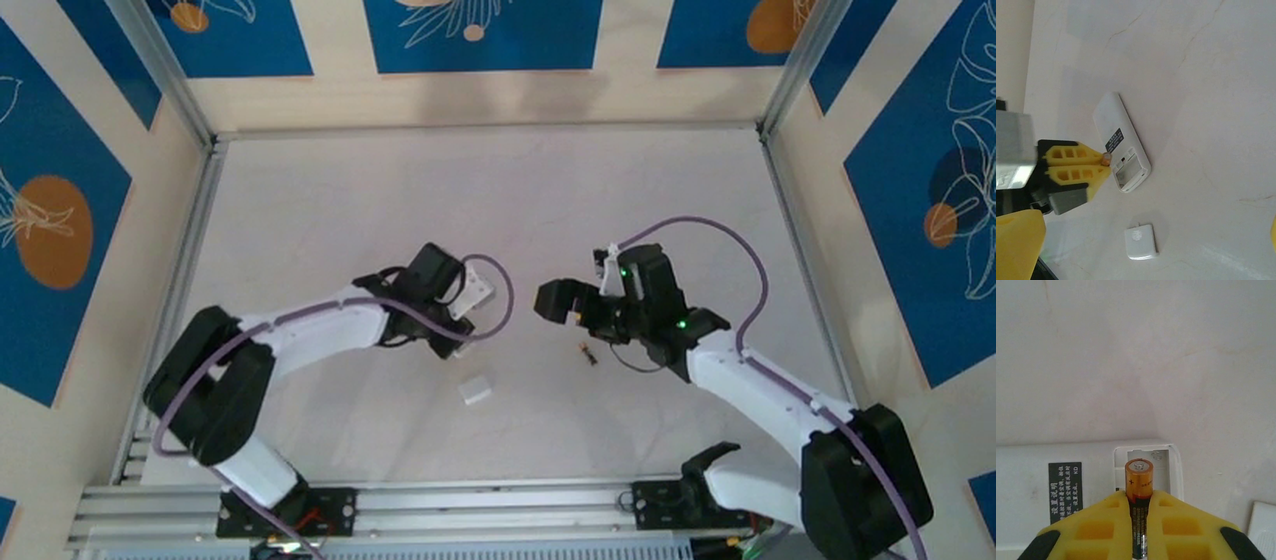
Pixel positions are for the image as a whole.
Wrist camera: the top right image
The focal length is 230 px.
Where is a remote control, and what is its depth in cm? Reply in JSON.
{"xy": [1118, 130], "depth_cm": 28.1}
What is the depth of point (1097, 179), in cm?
22.2
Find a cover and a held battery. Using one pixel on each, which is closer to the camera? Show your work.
Cover: at (1140, 241), depth ≈ 25.7 cm
Held battery: at (1106, 158), depth ≈ 23.1 cm
Depths: 23.1 < 25.7
Answer: held battery
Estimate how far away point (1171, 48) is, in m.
0.254
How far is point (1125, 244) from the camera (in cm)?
27.2
